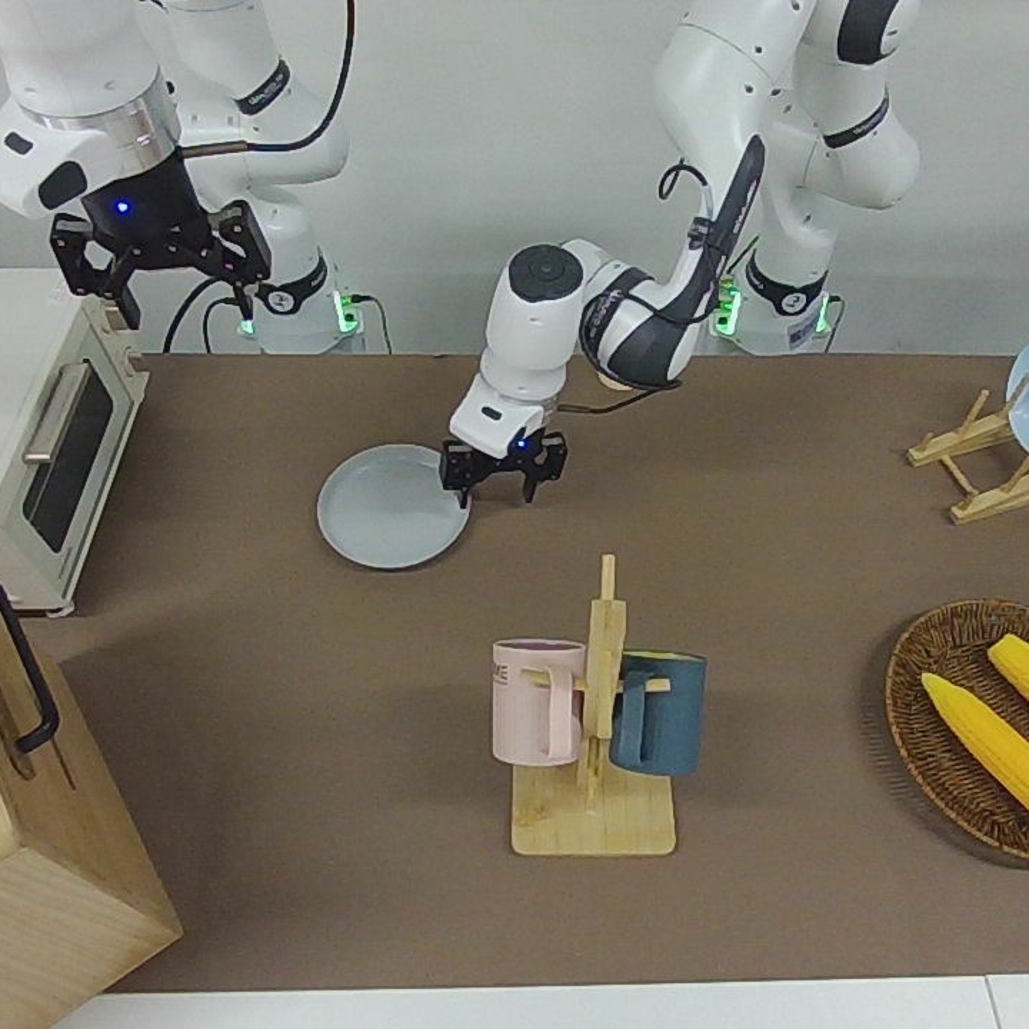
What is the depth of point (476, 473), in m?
1.006
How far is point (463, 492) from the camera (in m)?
1.037
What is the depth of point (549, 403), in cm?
89.9
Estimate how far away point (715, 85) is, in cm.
80.1
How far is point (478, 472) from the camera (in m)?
1.004
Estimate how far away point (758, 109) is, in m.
0.824
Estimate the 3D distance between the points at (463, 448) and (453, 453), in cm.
1.5
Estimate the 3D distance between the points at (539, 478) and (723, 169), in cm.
40.2
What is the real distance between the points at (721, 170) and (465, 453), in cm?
39.6
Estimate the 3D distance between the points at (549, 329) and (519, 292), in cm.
4.3
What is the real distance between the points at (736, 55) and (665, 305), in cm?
22.8
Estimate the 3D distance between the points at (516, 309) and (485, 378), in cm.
10.6
